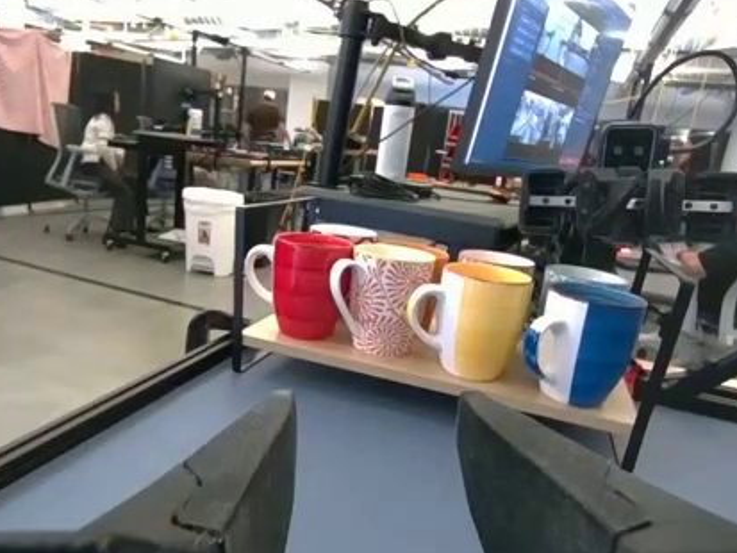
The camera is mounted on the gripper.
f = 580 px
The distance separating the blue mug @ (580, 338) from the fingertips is 45 cm.
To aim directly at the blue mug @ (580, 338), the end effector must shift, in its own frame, down.
